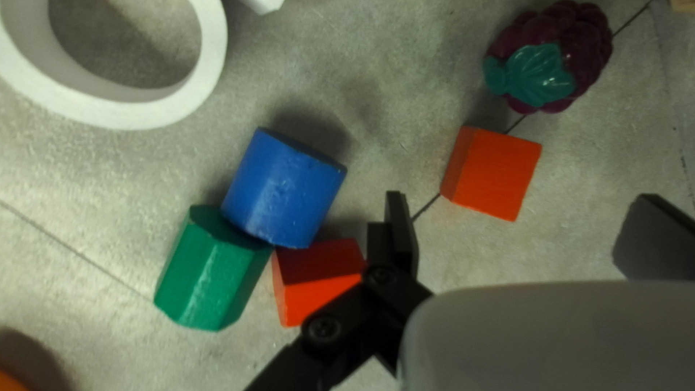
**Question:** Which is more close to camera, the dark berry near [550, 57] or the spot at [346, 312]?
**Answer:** spot at [346, 312]

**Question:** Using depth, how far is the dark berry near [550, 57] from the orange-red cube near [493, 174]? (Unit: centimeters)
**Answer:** 5.5

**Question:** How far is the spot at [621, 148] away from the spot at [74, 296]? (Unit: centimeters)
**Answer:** 32.6

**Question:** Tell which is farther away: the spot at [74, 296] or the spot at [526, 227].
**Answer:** spot at [526, 227]

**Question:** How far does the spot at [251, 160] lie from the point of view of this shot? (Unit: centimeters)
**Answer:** 15.8

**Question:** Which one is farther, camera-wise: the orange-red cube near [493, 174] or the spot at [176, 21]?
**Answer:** orange-red cube near [493, 174]

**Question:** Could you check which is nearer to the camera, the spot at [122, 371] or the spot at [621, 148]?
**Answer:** spot at [122, 371]

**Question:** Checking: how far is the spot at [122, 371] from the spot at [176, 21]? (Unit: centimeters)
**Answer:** 16.8

